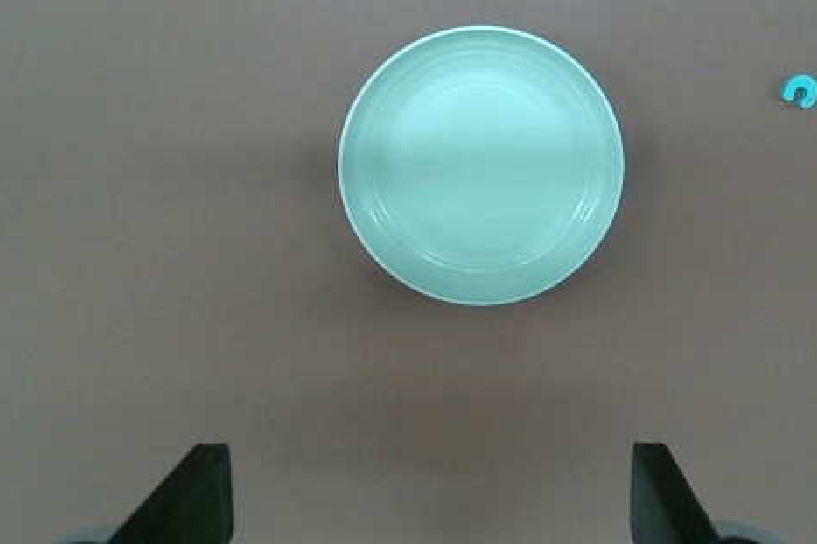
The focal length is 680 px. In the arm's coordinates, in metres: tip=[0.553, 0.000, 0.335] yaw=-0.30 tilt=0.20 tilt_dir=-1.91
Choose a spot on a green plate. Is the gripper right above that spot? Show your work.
Green plate: at (481, 165)
Where the gripper would land: (464, 156)
Error right in the picture: about 0.013 m
Error up in the picture: about -0.007 m
Picture right, in the arm's axes = (cos(yaw), sin(yaw)) = (cos(-0.30), sin(-0.30)) = (0.955, -0.296)
Picture up, in the arm's axes = (-sin(yaw), cos(yaw)) = (0.296, 0.955)
Move = error right * picture right + error up * picture up = 0.013 * (0.955, -0.296) + (-0.007) * (0.296, 0.955) = (0.010, -0.011) m
Goal = tip + move = (0.553, 0.000) + (0.010, -0.011) = (0.563, -0.011) m
Length of the move = sqrt(0.010^2 + (-0.011)^2) = 0.015 m
Lined up (within 0.02 m)? 0.015 < 0.02, so yes
